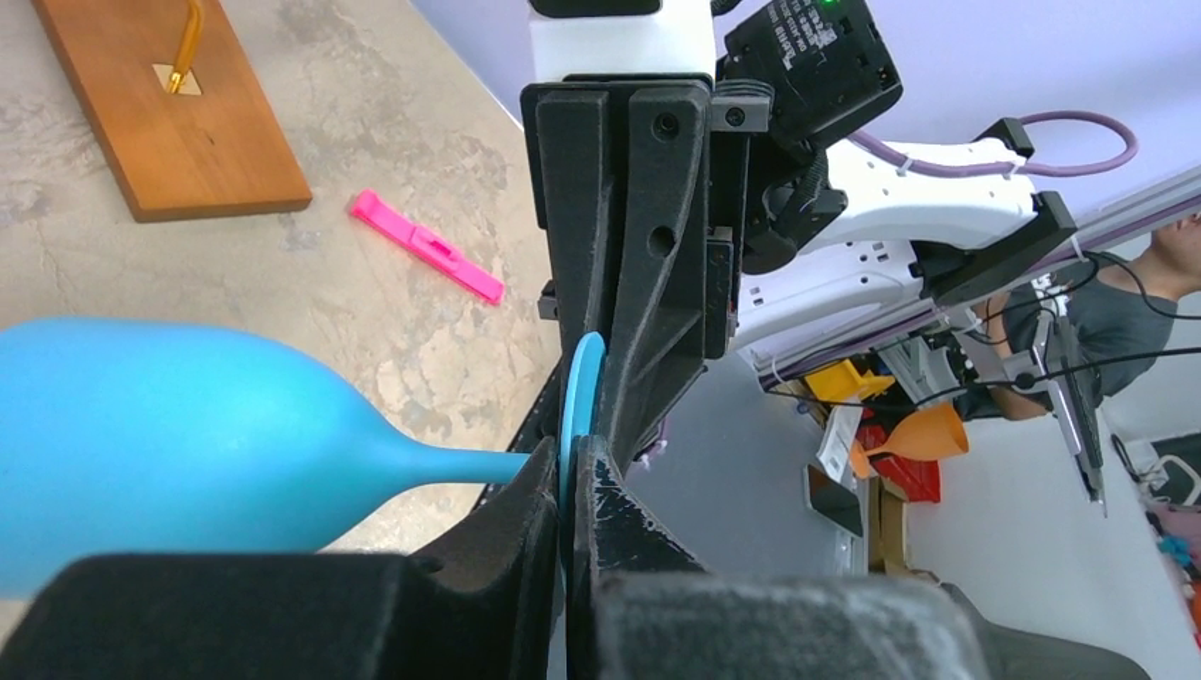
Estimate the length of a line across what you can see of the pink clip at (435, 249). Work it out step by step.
Actual size ≈ 15.8 cm
Endpoints: (356, 199), (502, 292)
Apparent size = sqrt((502 - 356)^2 + (292 - 199)^2) = 173 px
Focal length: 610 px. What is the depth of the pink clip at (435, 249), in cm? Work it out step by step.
Distance from the camera = focal length * actual size / apparent size = 610 * 15.8 / 173 = 55.7 cm
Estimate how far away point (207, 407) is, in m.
0.146
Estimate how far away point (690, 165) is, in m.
0.177
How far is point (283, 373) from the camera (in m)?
0.162
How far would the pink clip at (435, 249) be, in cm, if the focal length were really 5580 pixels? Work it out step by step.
Distance from the camera = focal length * actual size / apparent size = 5580 * 15.8 / 173 = 509.6 cm
